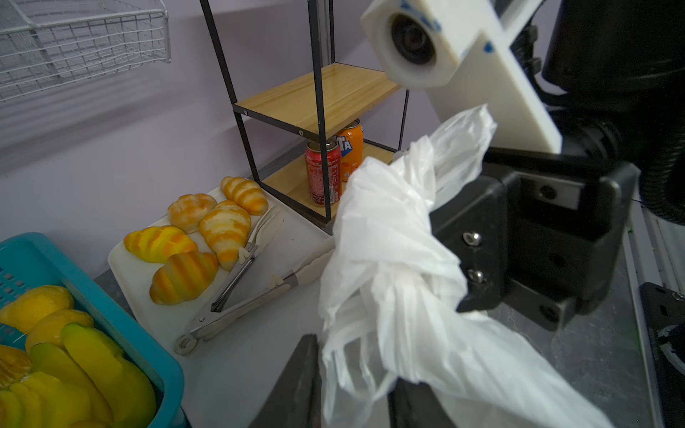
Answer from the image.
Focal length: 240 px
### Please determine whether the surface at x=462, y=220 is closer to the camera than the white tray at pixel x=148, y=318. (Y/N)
Y

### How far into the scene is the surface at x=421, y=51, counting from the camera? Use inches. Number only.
3.3

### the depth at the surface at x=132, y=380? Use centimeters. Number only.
26.2

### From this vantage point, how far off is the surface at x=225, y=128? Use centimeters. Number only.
53.6

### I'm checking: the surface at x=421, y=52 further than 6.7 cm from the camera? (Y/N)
Y

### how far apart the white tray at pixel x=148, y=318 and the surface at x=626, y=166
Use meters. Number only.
0.474

